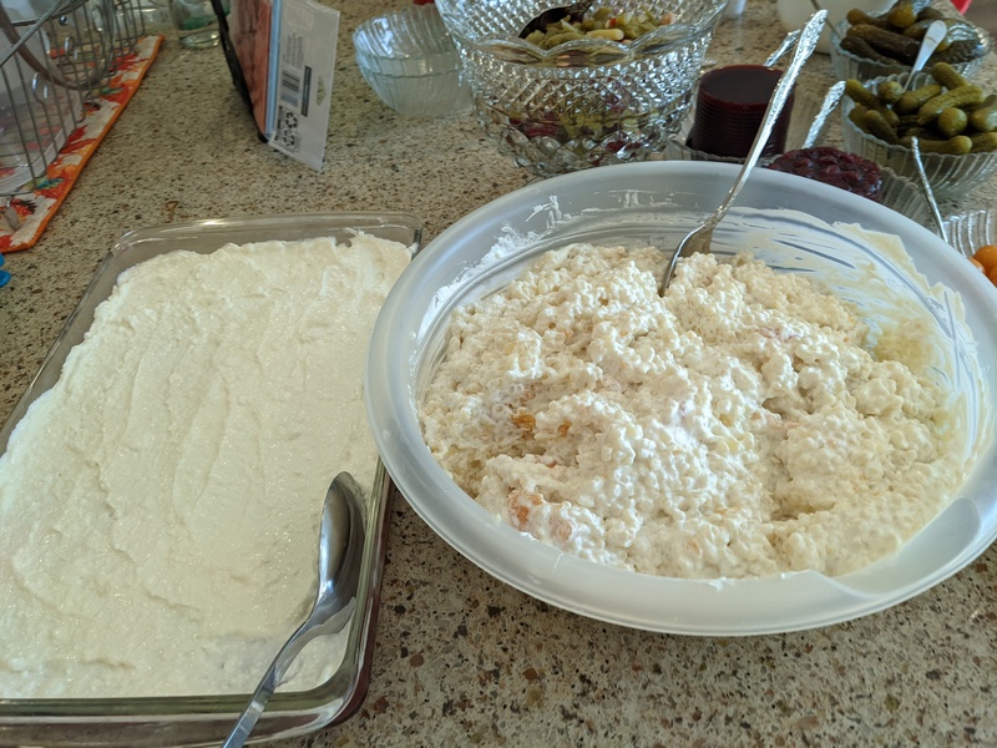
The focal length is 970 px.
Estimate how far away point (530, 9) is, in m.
0.717
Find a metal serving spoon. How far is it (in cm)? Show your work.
Pixel: (758, 145)
Edge pixels: (663, 292), (825, 10)
Span in pixels = sqrt((825 - 663)^2 + (292 - 10)^2) = 325 px
Actual span ≈ 19.0 cm
Distance = focal length * actual span / span in pixels = 970 * 19.0 / 325 = 56.7 cm
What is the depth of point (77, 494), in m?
0.530
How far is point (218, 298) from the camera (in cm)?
63.1
